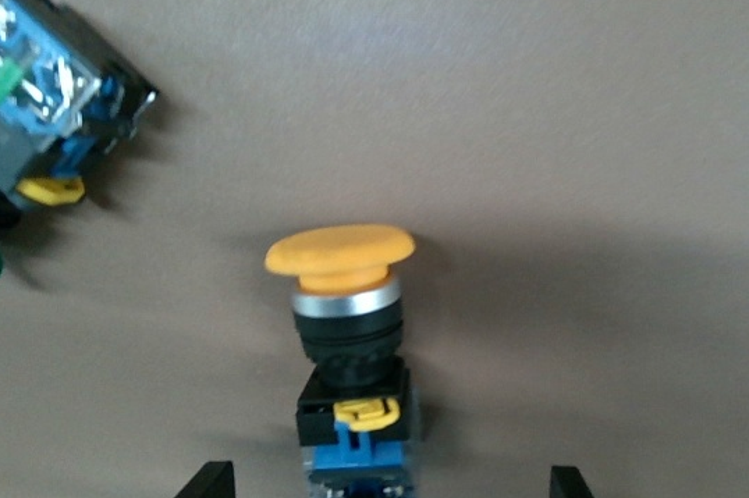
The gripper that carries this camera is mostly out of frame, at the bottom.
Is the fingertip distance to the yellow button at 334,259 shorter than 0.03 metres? nope
